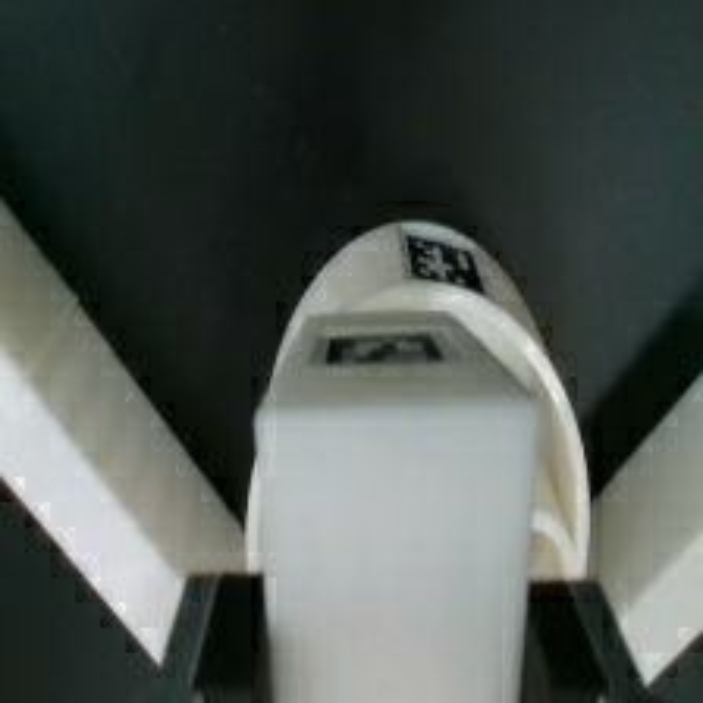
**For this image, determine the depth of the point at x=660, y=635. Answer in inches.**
6.0

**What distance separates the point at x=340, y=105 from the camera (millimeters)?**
145

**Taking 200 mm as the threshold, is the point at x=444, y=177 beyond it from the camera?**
No.

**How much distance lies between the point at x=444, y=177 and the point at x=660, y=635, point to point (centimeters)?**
10.4

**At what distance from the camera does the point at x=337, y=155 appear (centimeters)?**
14.8

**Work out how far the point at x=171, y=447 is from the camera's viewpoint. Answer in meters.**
0.168

